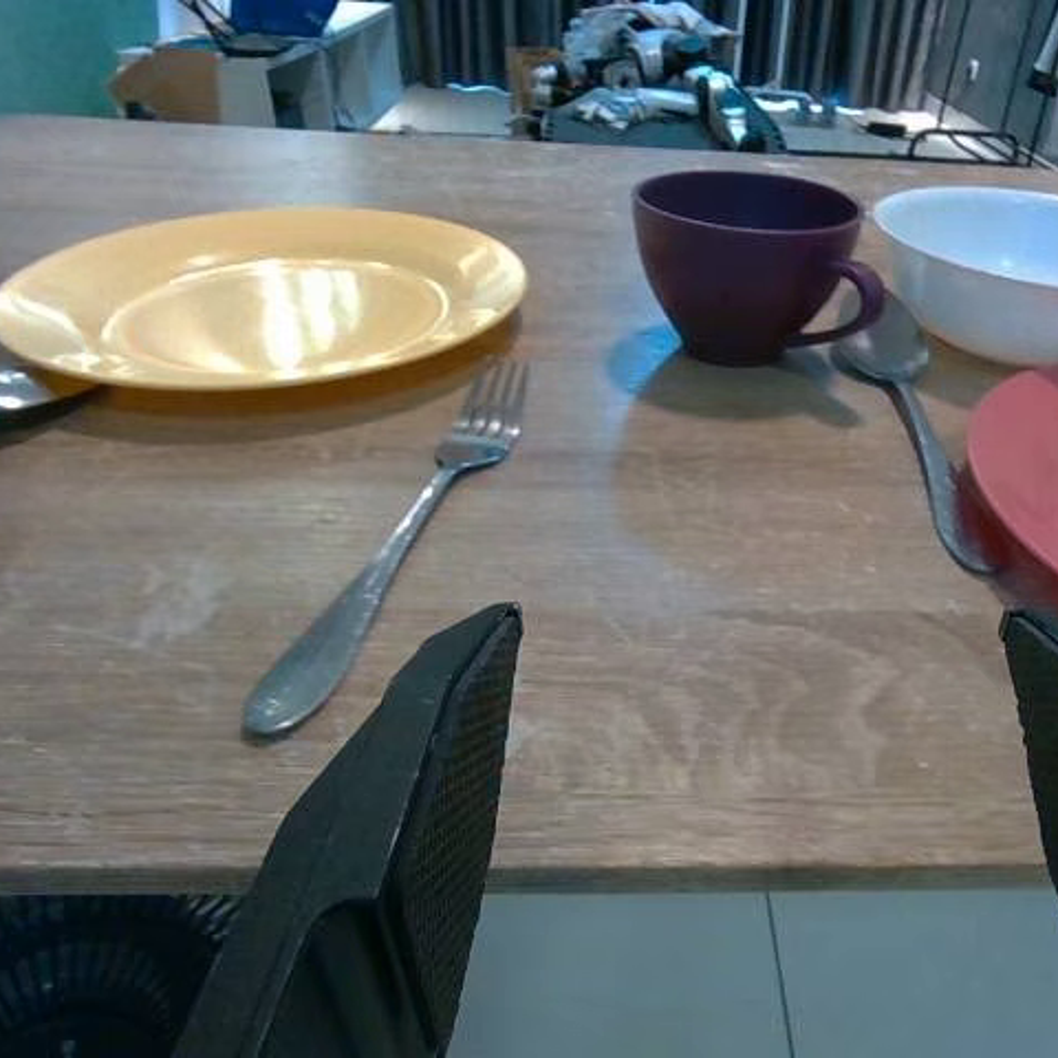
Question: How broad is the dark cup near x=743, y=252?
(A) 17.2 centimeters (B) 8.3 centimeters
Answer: (B) 8.3 centimeters

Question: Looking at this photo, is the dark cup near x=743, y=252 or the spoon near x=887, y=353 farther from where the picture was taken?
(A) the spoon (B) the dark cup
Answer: (A) the spoon

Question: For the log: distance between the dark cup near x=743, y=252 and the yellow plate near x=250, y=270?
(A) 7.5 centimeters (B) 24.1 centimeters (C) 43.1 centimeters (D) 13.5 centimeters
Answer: (B) 24.1 centimeters

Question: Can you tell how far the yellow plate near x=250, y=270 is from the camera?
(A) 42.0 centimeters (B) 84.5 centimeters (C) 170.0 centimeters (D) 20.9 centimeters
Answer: (A) 42.0 centimeters

